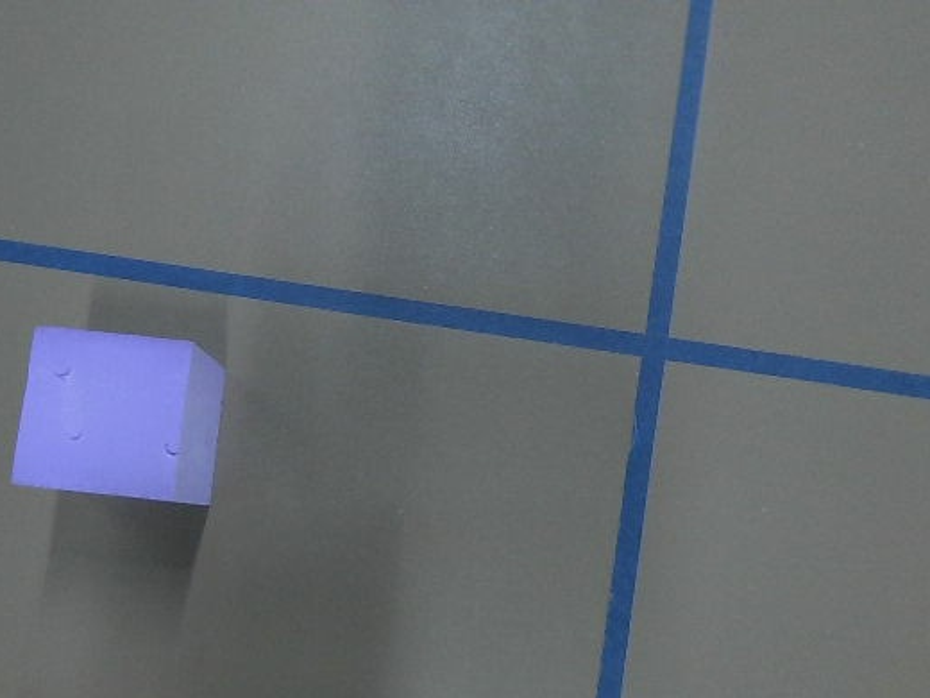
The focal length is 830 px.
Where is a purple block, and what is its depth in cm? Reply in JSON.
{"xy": [120, 407], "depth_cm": 30.6}
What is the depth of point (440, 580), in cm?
35.3
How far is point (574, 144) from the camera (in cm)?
37.2
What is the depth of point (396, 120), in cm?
37.7
